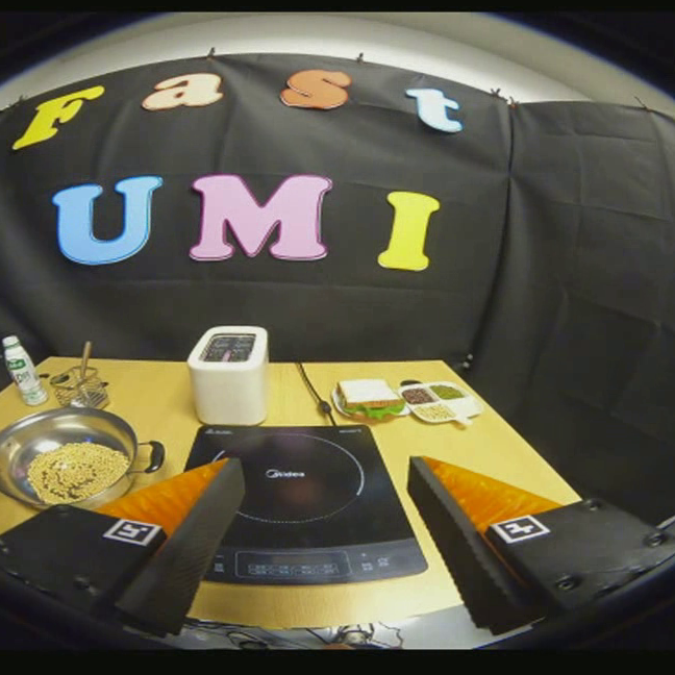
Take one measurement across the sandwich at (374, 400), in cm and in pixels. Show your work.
True span ≈ 12.1 cm
Opposite edges: (338, 400), (402, 400)
Span in pixels = 402 − 338 = 64 px
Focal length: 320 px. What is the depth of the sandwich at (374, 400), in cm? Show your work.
Distance = focal length × true span ÷ span in pixels = 320 × 12.1 ÷ 64 = 60.5 cm
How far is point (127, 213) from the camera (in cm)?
68.9
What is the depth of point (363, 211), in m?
0.828
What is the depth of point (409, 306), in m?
1.001
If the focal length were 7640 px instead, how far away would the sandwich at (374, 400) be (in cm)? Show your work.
Distance = focal length × true span ÷ span in pixels = 7640 × 12.1 ÷ 64 = 1444.4 cm
